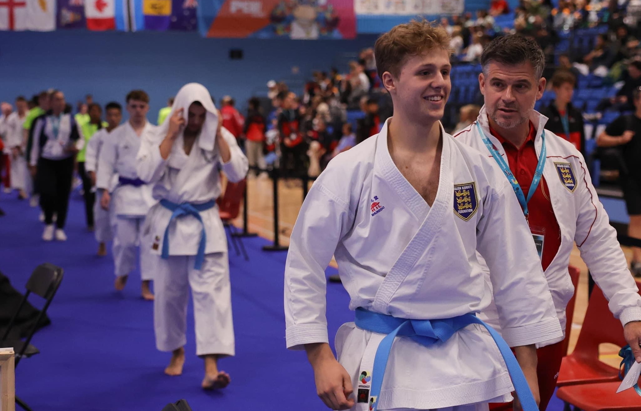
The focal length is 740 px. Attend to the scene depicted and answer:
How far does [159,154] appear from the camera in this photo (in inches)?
167

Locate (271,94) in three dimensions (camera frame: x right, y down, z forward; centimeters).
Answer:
(-131, -297, 1964)

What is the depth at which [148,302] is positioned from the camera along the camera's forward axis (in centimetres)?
642

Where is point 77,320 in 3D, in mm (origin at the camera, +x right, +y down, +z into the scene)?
(-1922, 911, 5840)

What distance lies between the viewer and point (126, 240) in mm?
6625

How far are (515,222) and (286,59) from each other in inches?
855

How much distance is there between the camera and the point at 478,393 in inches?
75.4

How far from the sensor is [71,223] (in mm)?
11227

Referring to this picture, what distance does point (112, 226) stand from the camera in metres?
6.96

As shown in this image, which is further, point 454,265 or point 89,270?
point 89,270

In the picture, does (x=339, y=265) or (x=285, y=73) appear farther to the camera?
(x=285, y=73)

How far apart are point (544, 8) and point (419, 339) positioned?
14.2 m

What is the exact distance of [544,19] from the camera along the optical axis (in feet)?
47.5

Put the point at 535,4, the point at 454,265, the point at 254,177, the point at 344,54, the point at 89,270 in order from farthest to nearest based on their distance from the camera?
the point at 344,54 > the point at 254,177 > the point at 535,4 > the point at 89,270 > the point at 454,265

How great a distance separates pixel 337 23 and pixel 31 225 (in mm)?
8416

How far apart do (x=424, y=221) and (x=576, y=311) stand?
4.11 meters

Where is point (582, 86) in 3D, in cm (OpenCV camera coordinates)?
(419, -190, 1180)

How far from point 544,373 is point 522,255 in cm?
69

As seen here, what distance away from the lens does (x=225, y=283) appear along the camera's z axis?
4398 mm

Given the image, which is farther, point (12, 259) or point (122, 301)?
point (12, 259)

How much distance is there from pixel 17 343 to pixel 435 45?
3.05 metres

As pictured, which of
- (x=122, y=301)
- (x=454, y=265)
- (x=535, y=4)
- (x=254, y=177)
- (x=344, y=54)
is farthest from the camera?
(x=344, y=54)

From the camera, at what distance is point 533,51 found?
8.03 ft
